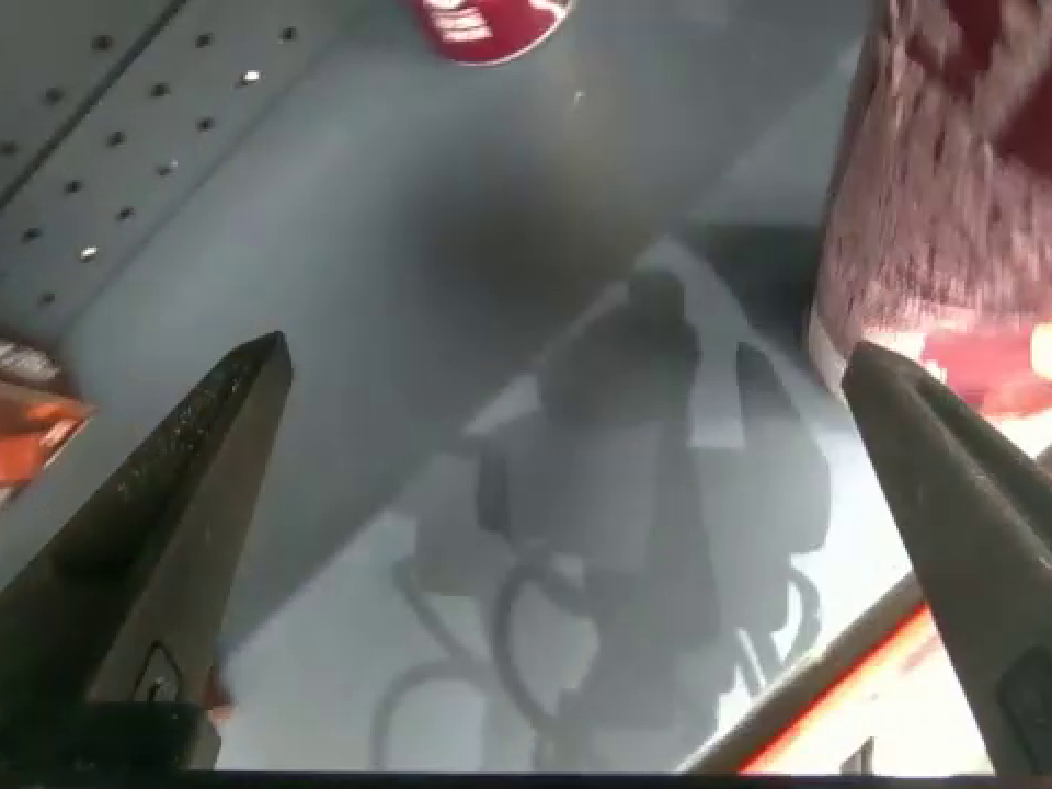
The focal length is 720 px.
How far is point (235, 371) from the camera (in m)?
0.110
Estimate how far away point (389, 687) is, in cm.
22.9
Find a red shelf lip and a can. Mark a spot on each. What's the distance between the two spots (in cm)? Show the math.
Red shelf lip: at (888, 656), depth: about 18.1 cm
Can: at (463, 40), depth: about 24.5 cm
Difference across the image: about 22.1 cm
Depth difference = 24.5 - 18.1 = 6.4 cm
Straight-line distance = sqrt(difference across the image^2 + depth difference^2) = sqrt(22.1^2 + 6.4^2) = 23.0 cm
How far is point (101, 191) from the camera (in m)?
0.271
